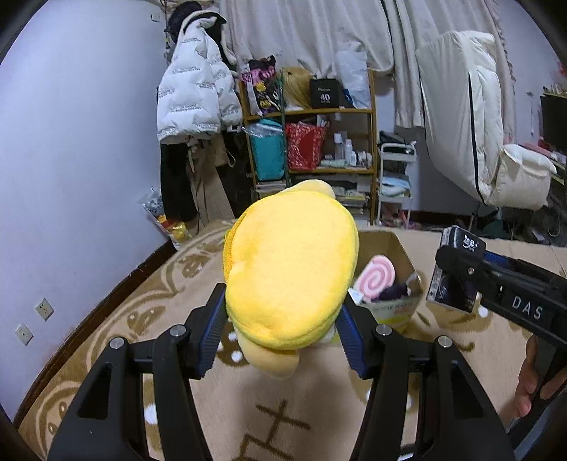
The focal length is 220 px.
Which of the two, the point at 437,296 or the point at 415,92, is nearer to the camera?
the point at 437,296

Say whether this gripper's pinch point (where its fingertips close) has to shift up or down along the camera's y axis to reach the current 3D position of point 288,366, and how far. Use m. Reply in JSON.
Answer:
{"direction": "down", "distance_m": 0.033}

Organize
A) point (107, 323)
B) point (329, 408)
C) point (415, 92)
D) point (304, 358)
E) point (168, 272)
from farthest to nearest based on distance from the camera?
point (415, 92) → point (168, 272) → point (107, 323) → point (304, 358) → point (329, 408)

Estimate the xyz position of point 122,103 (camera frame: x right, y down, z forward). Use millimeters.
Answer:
(-891, -723, 833)

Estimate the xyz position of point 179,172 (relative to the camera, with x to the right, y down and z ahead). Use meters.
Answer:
(-0.530, -0.309, 1.037)

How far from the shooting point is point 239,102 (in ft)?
3.217

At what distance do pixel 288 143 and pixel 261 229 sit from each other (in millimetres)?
1090

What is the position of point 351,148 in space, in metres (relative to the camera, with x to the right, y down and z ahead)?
(0.401, -0.466, 1.125)

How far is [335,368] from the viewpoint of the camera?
26.1 centimetres

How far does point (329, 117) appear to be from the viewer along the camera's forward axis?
112.7cm

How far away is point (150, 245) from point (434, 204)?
6.278 ft

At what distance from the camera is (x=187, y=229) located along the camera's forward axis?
47.96 inches

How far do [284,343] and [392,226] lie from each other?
4.219 ft

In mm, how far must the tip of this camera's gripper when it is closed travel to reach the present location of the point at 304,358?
219

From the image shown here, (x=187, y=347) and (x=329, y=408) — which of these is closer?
(x=187, y=347)

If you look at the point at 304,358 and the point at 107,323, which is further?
the point at 107,323

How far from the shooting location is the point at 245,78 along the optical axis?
92.8 centimetres

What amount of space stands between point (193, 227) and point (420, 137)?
1511mm

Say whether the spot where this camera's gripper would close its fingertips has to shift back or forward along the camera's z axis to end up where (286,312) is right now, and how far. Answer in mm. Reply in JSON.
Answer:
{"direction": "back", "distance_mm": 42}

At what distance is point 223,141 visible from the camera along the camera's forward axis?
1.152m

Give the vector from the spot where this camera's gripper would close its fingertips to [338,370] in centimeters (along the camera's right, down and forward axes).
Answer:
(8.3, 16.3, 12.7)

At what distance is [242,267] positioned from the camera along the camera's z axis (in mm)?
104

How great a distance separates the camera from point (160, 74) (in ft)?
3.298

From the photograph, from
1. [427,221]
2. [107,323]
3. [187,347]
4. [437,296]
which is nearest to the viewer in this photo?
[187,347]

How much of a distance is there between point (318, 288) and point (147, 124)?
1416 mm

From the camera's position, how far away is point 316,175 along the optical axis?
1.196m

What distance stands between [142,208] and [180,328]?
1.310 m
